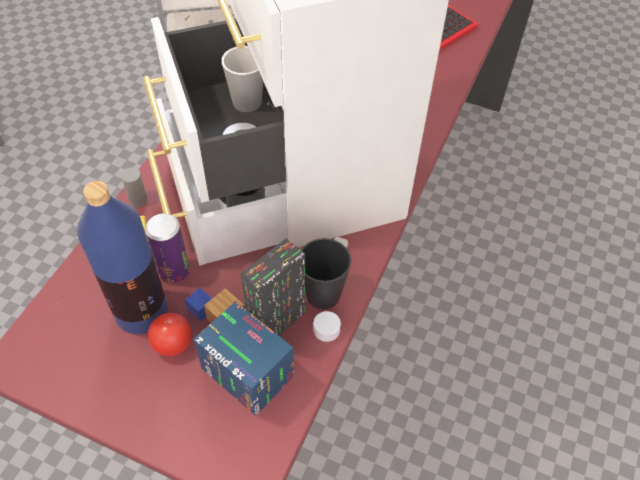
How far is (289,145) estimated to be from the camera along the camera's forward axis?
101.6cm

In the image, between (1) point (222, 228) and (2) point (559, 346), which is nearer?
(1) point (222, 228)

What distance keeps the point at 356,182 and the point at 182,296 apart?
0.35m

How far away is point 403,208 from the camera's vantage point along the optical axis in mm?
1245

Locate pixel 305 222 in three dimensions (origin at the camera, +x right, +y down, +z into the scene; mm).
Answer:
(-25, -30, 1179)

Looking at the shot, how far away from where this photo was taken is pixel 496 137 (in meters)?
2.61

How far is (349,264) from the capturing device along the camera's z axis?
1087 mm

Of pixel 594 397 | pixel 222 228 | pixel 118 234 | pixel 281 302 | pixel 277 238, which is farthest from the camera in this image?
pixel 594 397

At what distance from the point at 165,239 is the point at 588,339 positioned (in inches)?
59.43

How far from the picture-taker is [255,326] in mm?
1023

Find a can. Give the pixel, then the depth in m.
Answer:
(168, 248), 1.095 m

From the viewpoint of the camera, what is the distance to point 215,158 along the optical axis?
100.5 cm

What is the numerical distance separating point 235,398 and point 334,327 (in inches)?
7.50

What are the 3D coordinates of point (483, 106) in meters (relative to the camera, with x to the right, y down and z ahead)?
(0.636, -0.519, 2.698)

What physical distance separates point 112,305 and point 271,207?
29.3 centimetres

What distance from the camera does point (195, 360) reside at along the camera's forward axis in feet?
3.60

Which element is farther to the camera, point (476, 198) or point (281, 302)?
point (476, 198)

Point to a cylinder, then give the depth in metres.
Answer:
(134, 187), 1.233 metres

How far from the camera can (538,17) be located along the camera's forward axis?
3042 millimetres
